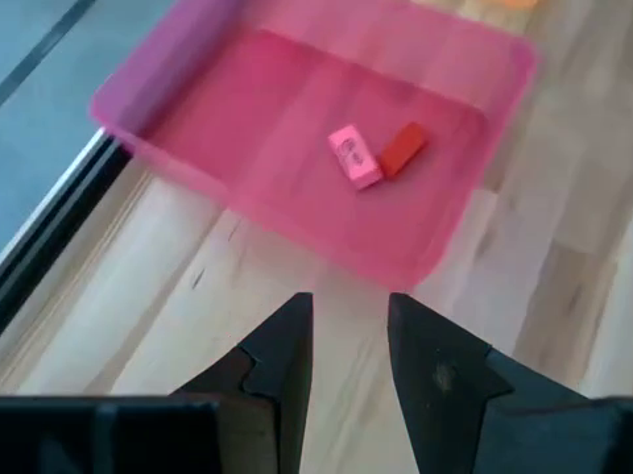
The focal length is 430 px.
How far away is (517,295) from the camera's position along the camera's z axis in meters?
0.284

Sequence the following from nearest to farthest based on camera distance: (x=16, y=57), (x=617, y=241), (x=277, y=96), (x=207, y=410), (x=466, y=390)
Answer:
(x=207, y=410) < (x=466, y=390) < (x=617, y=241) < (x=277, y=96) < (x=16, y=57)

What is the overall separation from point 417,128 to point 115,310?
0.857ft

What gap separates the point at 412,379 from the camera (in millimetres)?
86

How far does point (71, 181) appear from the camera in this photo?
0.330 metres

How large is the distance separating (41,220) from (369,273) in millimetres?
247

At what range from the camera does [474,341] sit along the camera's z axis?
7.6 centimetres

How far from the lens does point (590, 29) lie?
0.364 meters

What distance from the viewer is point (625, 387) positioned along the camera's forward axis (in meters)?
0.257

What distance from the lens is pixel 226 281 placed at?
0.305m

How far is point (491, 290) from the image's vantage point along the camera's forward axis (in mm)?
287

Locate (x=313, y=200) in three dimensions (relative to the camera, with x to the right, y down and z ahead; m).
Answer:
(-0.002, -0.027, 0.323)

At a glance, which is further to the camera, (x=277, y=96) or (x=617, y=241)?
(x=277, y=96)

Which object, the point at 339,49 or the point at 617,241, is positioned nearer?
the point at 617,241

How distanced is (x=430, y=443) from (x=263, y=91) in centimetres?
33.6

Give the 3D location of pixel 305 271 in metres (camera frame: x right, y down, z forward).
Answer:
(-0.008, 0.025, 0.303)

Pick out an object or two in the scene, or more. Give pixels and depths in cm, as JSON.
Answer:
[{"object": "pink bin", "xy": [289, 132], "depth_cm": 34.8}, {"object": "pink eraser", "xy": [351, 154], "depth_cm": 32.5}, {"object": "red eraser", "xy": [402, 146], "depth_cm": 32.5}]

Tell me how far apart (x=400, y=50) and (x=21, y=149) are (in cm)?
165.8
